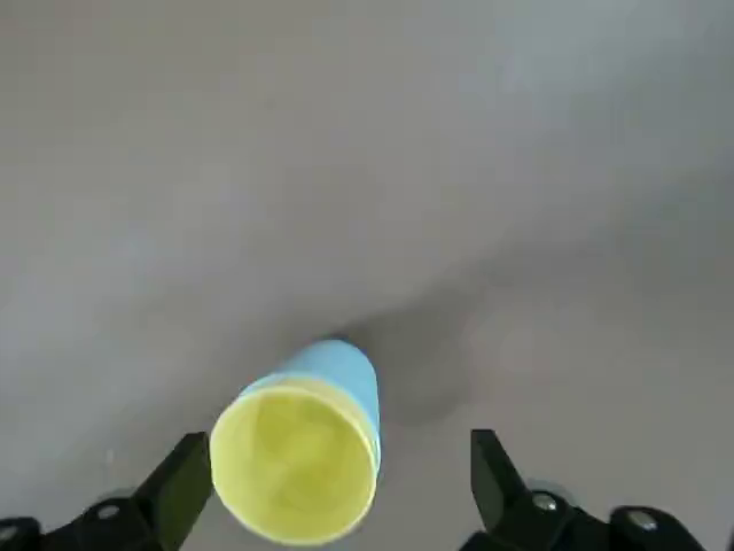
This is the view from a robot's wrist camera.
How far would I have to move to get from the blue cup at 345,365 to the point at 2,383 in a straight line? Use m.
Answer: roughly 0.280 m
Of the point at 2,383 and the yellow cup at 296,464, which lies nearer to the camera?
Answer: the yellow cup at 296,464
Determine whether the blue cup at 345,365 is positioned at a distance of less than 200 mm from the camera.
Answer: nope
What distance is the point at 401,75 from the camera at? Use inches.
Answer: roughly 10.1 in
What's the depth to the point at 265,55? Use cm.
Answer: roughly 26.5 cm
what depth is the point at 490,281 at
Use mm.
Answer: roughly 271 mm
